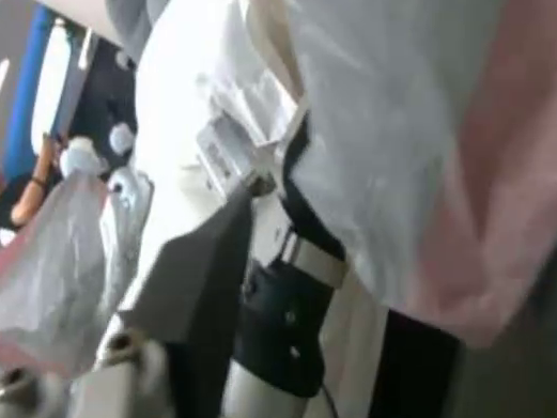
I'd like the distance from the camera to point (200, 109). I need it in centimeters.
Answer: About 45.0 centimeters.
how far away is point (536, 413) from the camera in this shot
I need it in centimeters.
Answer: I'd say 57.1 centimeters.
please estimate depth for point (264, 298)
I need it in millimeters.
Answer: 276 millimeters, roughly.
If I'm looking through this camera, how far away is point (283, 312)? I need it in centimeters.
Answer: 27.6 centimeters, roughly.
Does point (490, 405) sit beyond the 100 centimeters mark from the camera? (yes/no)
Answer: no
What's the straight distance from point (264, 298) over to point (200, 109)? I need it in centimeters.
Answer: Straight line: 20.9 centimeters.
